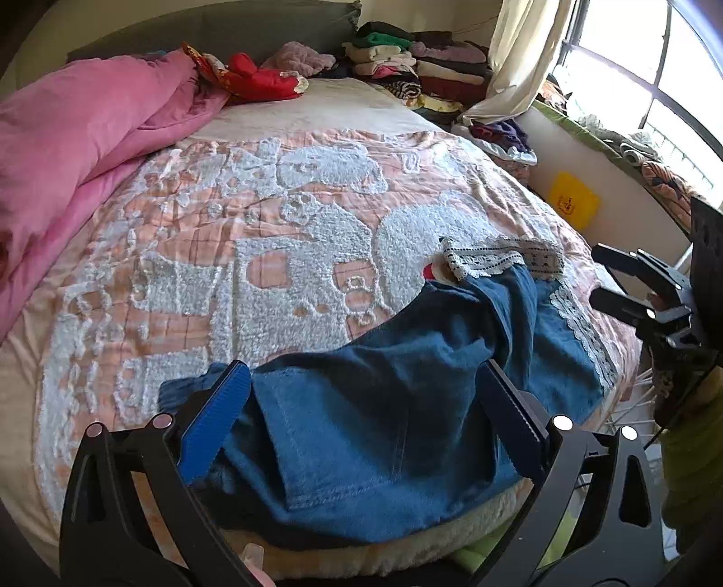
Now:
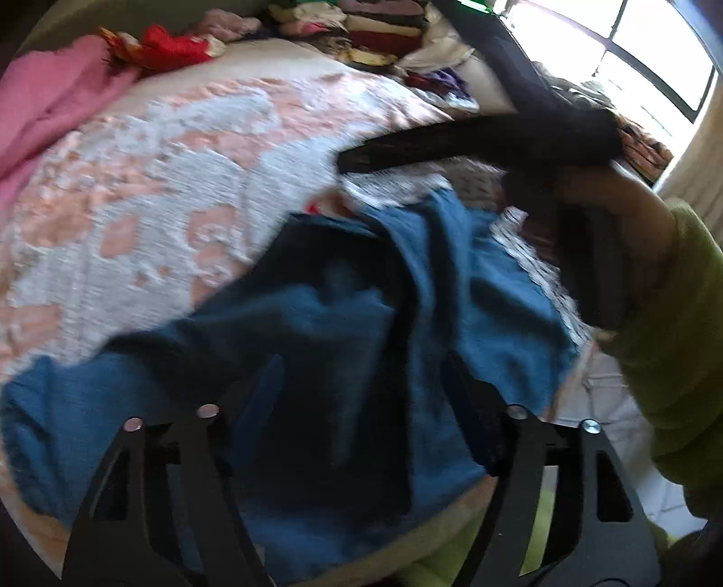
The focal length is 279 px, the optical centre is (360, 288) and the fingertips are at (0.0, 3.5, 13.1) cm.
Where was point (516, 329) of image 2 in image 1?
[561, 371]
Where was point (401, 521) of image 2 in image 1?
[487, 486]
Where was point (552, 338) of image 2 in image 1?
[586, 380]
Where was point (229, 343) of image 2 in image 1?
[400, 366]
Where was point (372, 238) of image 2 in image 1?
[478, 303]
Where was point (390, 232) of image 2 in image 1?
[489, 300]
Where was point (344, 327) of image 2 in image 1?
[469, 361]
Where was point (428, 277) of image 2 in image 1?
[510, 331]
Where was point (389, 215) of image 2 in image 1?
[485, 285]
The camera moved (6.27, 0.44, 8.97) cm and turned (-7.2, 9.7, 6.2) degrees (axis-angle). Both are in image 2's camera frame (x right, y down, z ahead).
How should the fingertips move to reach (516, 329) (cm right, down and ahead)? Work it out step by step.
Match in image 1: (561, 371)
Lens distortion: too large to triangulate
Depth by eye ≈ 20.8 cm
Right of the camera ≈ 13.2 cm
Down from the camera ≈ 3.5 cm
Offset = (right, down, depth) - fingertips = (13.2, 3.5, 20.8) - (0.0, 3.5, 13.1) = (13.2, 0.0, 7.7) cm
Would closing now pinch that exact spot? no
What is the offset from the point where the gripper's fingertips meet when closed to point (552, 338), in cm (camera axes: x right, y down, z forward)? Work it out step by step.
Match in image 1: (586, 380)
Lens distortion: too large to triangulate
Depth by eye ≈ 21.3 cm
Right of the camera ≈ 18.0 cm
Down from the camera ≈ 4.7 cm
Offset = (right, down, depth) - fingertips = (18.0, 4.7, 21.3) - (0.0, 3.5, 13.1) = (18.0, 1.2, 8.2) cm
Would closing now pinch that exact spot? no
